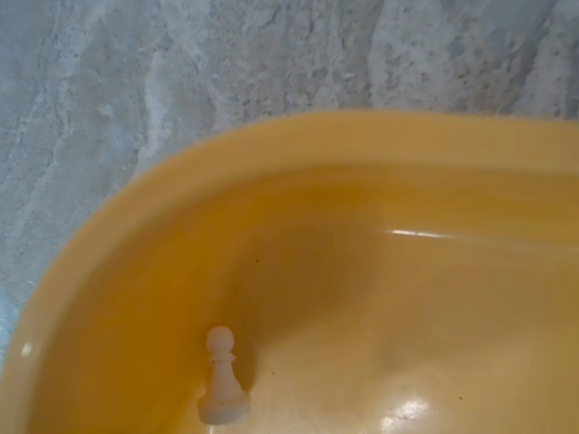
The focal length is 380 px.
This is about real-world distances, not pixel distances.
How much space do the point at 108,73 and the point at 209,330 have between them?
7.5cm

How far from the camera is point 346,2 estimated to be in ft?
0.356

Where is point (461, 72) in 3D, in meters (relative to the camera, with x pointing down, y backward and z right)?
(-0.036, -0.109, 0.047)

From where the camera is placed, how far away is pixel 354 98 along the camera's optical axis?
110 millimetres

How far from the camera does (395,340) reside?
0.364ft

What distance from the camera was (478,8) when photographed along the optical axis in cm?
10.8

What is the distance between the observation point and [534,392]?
11.1cm

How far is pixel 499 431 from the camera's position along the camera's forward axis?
11.2 centimetres

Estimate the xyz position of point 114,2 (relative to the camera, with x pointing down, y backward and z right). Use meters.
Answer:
(-0.056, -0.110, -0.049)

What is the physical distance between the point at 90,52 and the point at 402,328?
11.7cm

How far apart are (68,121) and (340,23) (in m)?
0.082

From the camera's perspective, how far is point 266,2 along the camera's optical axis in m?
0.109

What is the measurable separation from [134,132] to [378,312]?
0.087 m

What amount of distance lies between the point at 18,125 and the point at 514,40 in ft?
0.467

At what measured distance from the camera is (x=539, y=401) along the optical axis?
4.39 inches

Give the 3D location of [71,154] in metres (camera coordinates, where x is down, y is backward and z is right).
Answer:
(-0.017, -0.113, -0.066)

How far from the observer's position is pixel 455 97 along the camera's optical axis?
110 mm

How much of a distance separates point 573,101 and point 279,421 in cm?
12.0
